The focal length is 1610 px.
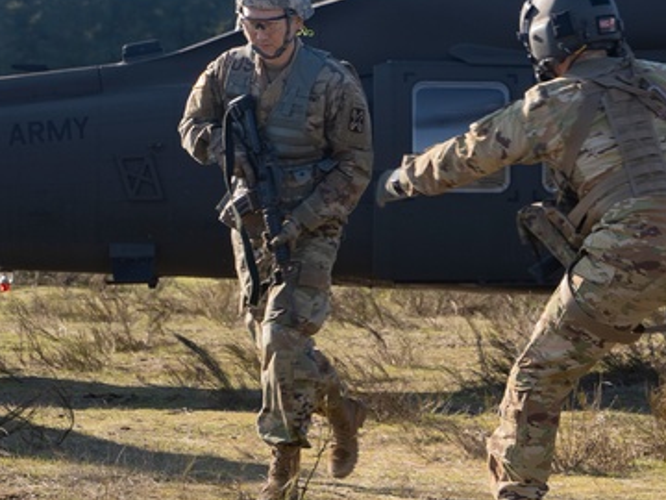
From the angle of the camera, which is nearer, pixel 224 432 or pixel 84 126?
pixel 224 432

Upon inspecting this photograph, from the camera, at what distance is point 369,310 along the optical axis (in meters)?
13.8

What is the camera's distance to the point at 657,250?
17.1 ft

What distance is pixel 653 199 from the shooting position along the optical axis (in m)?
5.23

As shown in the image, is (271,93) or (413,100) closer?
(271,93)

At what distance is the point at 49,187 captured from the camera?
10012mm

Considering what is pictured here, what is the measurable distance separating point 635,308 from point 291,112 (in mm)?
1789

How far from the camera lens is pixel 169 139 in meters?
10.0

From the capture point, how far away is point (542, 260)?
32.2 ft

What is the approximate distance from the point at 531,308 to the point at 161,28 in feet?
81.0

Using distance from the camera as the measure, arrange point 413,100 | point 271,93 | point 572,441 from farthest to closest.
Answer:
point 413,100
point 572,441
point 271,93

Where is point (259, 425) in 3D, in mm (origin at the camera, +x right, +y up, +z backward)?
(-275, -665, -6152)

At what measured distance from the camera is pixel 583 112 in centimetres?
533

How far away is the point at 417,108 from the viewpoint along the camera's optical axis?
10016mm

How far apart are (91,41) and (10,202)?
93.8 feet

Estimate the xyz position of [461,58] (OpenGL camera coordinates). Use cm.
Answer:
(80, 119, -1000)

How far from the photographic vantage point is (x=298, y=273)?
6.27 metres

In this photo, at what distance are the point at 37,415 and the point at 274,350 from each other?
300 centimetres

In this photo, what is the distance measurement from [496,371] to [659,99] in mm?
5166

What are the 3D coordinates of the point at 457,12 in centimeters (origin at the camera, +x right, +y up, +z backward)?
(78, 148, -1001)

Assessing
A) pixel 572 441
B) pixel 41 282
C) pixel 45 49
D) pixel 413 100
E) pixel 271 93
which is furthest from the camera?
pixel 45 49

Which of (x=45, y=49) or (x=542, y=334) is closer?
(x=542, y=334)

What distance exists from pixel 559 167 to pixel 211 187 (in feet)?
15.8
